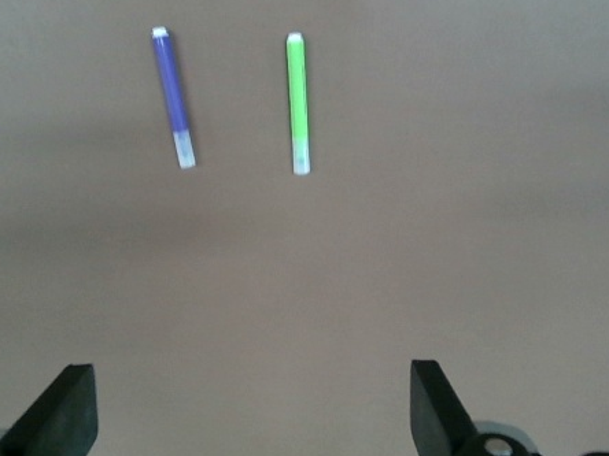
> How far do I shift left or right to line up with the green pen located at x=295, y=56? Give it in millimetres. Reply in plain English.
The arm's lateral step to align the jaws with the green pen located at x=295, y=56 is 15mm right.
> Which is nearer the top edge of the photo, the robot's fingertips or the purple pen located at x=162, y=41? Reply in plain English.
The purple pen located at x=162, y=41 is nearer the top of the photo than the robot's fingertips.
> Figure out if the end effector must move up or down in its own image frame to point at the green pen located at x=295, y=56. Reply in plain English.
The gripper, to aim squarely at the green pen located at x=295, y=56, must move in the image up.
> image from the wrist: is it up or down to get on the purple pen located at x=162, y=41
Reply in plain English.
The gripper, to aim squarely at the purple pen located at x=162, y=41, must move in the image up.
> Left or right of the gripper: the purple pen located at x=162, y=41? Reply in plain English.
The purple pen located at x=162, y=41 lies to the gripper's left.
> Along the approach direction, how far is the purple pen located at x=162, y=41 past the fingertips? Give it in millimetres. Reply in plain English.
The gripper's remaining advance to be level with the purple pen located at x=162, y=41 is 339mm.
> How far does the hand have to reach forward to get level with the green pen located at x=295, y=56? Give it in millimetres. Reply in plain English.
In the pointing direction, the distance still to close between the jaws and the green pen located at x=295, y=56 is 341mm.
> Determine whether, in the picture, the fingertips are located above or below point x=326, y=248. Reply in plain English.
In the picture, the fingertips are below point x=326, y=248.
